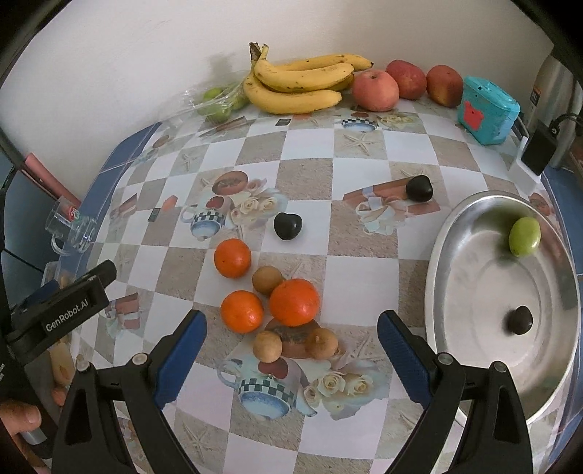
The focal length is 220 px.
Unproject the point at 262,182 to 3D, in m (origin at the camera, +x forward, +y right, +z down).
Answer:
(0.261, -0.034, -0.083)

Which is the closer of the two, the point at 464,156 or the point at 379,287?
the point at 379,287

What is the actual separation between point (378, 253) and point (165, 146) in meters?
0.448

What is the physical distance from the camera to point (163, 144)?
391 millimetres

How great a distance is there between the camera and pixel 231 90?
1.086 feet

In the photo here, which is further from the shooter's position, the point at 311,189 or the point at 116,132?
the point at 116,132

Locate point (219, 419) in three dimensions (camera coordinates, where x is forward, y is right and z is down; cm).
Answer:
(16.0, -6.7, 16.0)

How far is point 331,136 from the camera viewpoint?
266 mm

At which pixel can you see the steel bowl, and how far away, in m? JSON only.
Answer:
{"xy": [455, 233], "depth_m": 0.161}

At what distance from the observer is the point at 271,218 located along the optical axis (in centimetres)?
23.6

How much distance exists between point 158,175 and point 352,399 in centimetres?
42.3

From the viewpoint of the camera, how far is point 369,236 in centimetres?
20.2

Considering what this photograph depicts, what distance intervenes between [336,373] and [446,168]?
0.838 feet

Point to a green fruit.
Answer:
(524, 237)

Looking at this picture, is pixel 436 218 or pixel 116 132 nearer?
pixel 436 218

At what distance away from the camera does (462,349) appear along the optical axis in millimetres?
137

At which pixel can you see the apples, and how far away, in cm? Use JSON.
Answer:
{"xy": [375, 90], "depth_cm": 23.6}

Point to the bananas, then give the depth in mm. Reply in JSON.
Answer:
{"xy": [298, 82], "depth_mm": 264}

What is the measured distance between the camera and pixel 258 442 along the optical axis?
145 mm

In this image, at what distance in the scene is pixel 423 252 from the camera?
0.182m

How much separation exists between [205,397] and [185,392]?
0.084ft
